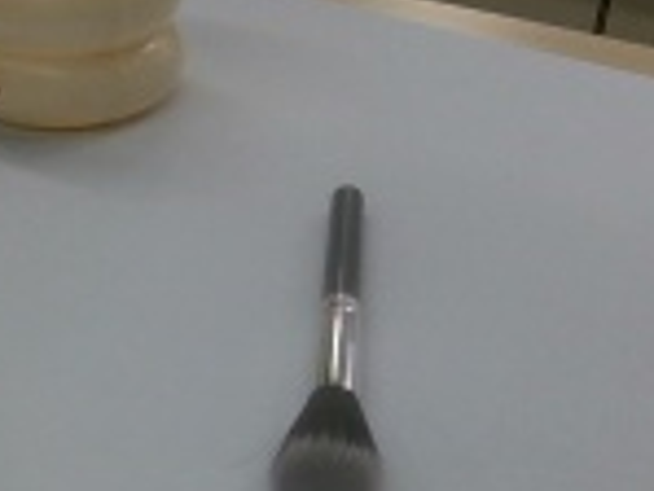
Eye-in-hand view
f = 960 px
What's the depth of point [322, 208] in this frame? around 35.3 centimetres
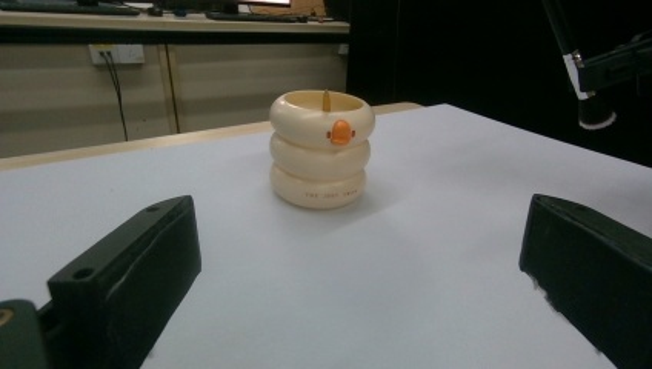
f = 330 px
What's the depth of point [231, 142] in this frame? around 46.8 centimetres
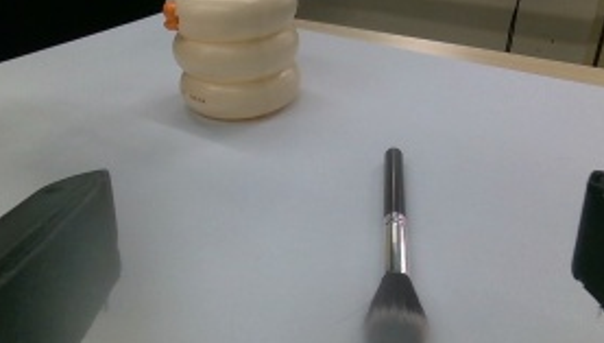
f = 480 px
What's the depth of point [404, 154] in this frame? around 32.5 centimetres
